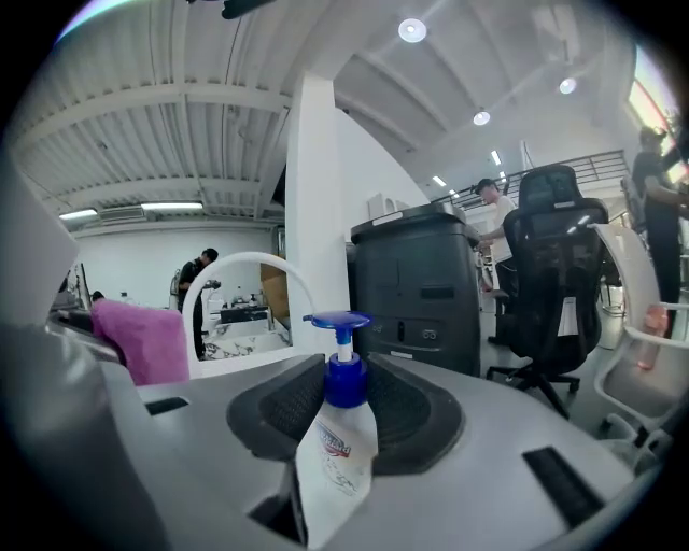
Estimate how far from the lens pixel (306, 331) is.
25.8 inches

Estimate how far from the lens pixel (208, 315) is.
113.5 inches

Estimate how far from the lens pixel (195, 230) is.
112.3 inches

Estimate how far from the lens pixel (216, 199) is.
103.3 inches

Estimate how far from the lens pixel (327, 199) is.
29.5 inches

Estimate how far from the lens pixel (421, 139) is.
171.0 inches

